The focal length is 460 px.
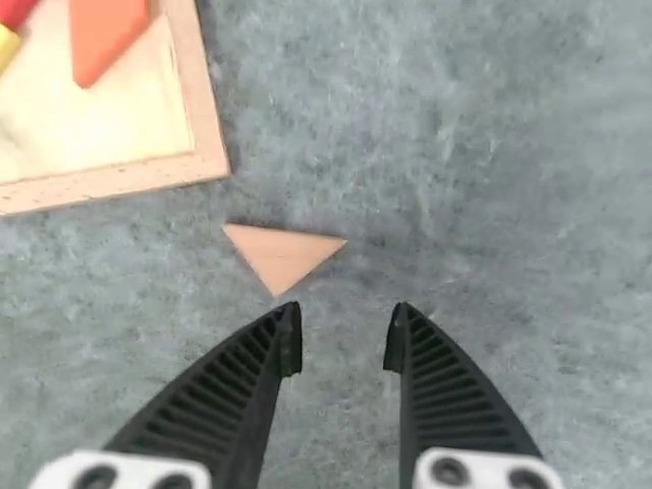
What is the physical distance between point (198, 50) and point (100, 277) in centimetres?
9.1

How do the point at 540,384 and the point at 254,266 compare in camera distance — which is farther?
the point at 540,384

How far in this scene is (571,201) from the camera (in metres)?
0.196

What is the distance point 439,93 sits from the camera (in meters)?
0.186

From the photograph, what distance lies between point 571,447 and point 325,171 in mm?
161

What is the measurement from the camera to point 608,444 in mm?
204

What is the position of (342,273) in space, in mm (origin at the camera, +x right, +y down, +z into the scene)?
(8, 14, 185)

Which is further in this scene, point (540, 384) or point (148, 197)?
point (540, 384)

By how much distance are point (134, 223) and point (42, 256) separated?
3.5 cm

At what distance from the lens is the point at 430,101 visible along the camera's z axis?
0.609 feet

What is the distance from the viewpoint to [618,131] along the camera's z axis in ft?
0.644

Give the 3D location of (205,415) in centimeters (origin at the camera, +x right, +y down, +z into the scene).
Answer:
(-2.2, 3.3, 8.8)

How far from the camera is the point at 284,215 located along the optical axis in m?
0.181

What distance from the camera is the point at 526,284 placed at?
0.644ft

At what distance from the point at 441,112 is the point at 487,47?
0.032 metres

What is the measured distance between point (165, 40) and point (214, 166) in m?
0.048

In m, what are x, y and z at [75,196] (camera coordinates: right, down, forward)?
(-0.086, -0.015, 0.163)

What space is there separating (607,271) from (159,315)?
18.8 centimetres

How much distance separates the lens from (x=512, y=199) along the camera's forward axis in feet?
0.633

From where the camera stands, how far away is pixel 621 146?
0.197 meters
